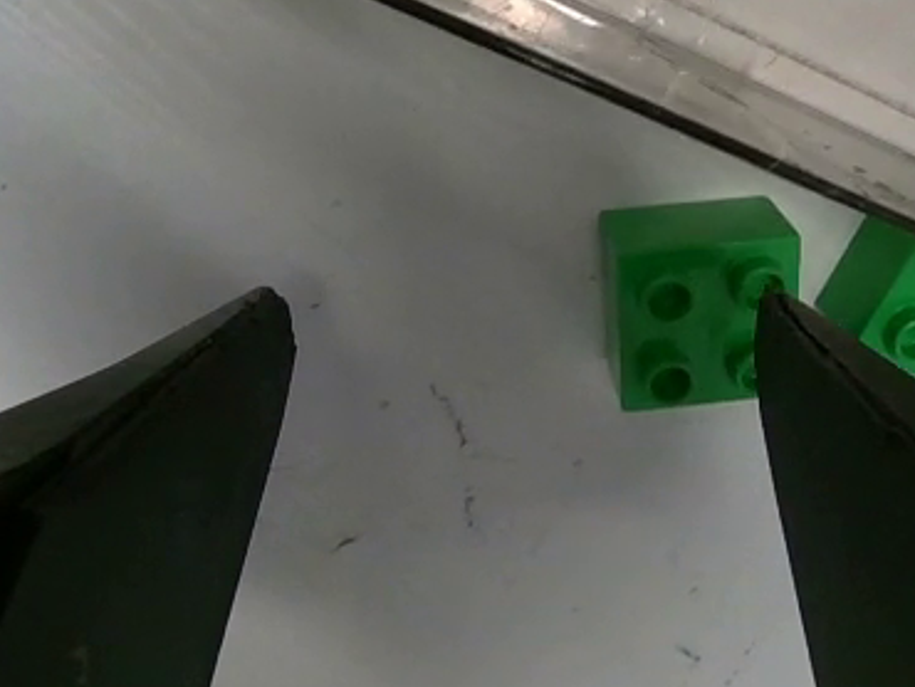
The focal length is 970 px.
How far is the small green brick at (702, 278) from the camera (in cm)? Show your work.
Real size ≈ 3.6 cm
Opposite edges: (696, 202), (713, 402)
Size in pixels = sqrt((713 - 696)^2 + (402 - 202)^2) = 201 px
Depth = focal length * real size / size in pixels = 970 * 3.6 / 201 = 17.4 cm
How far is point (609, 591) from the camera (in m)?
0.21
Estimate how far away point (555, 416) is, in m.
0.19
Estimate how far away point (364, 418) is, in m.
0.19
